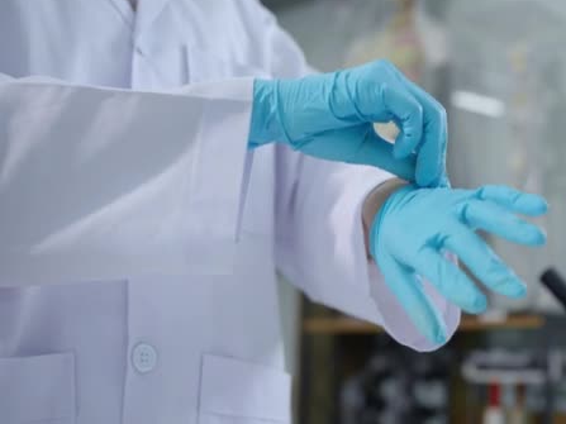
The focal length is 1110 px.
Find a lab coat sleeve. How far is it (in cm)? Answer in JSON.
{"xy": [338, 244], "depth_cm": 120.3}
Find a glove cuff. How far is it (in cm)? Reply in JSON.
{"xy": [265, 114], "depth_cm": 107.1}
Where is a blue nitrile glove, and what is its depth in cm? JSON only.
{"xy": [352, 119], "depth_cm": 105.6}
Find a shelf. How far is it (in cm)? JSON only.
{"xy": [374, 329], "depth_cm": 250.7}
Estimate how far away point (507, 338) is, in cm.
229.3
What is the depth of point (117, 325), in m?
1.139
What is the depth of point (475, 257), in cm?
94.8
